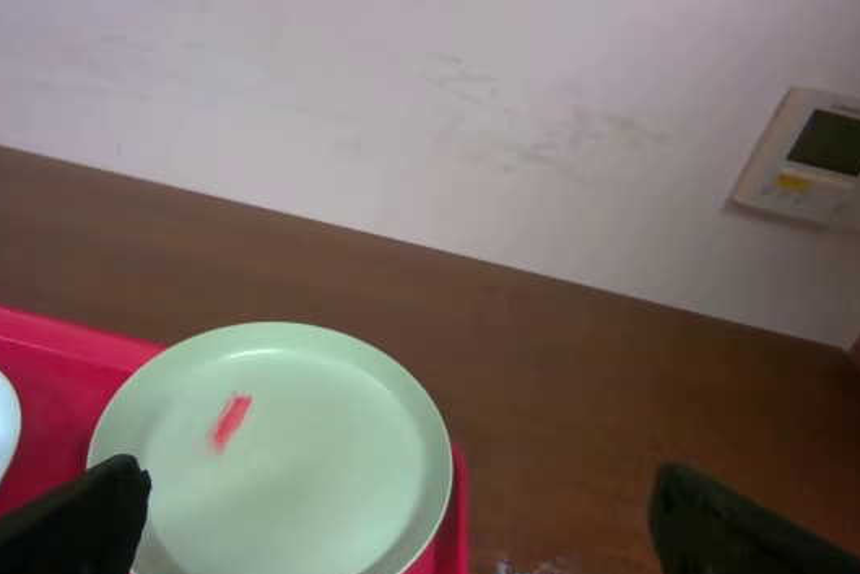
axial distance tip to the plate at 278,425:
180 millimeters
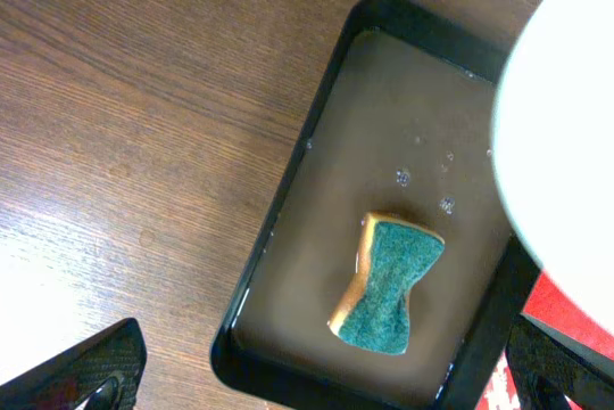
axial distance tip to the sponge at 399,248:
141 millimeters
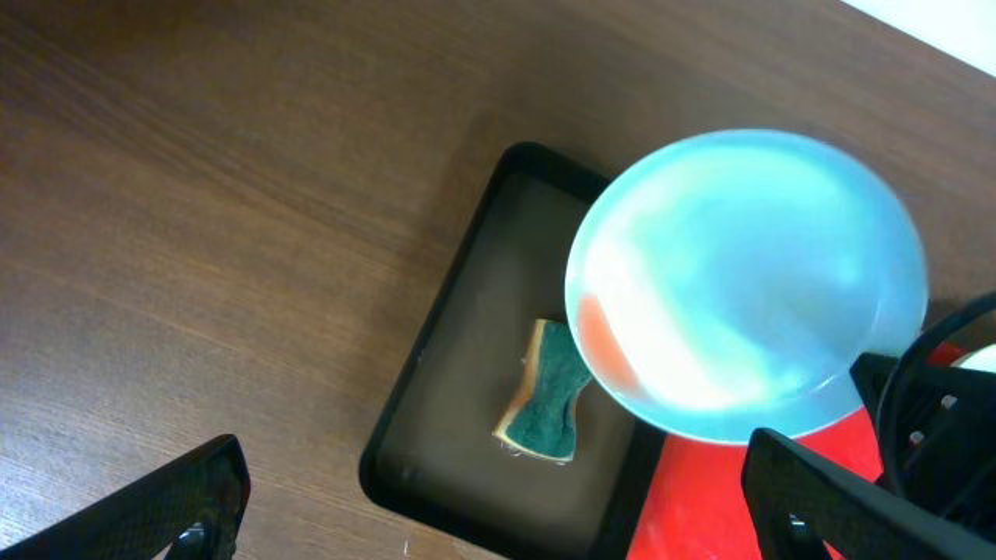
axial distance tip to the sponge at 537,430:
198 millimeters
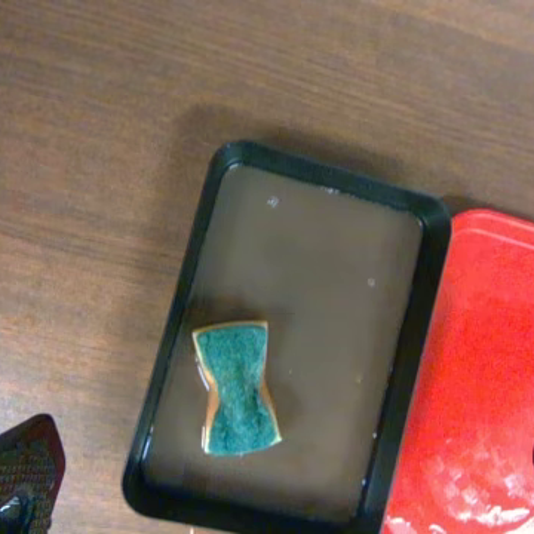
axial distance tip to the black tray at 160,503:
160 millimeters
